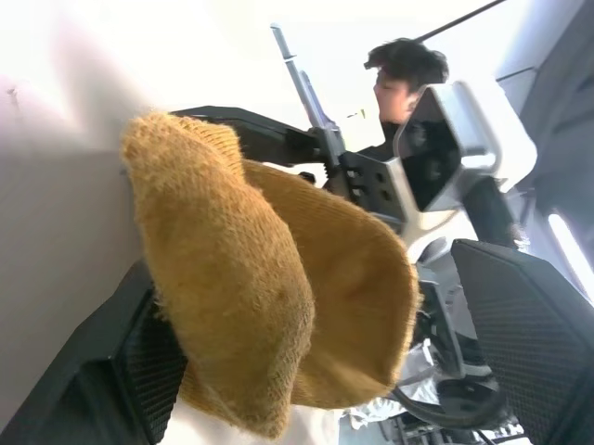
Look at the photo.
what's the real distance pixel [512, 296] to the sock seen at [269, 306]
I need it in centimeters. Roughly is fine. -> 5
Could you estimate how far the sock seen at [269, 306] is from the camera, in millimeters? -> 60
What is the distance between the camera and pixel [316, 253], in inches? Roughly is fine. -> 4
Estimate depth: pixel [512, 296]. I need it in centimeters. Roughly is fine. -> 7
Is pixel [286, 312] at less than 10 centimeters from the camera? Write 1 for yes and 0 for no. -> 1
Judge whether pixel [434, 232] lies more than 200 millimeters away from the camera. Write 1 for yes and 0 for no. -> 0
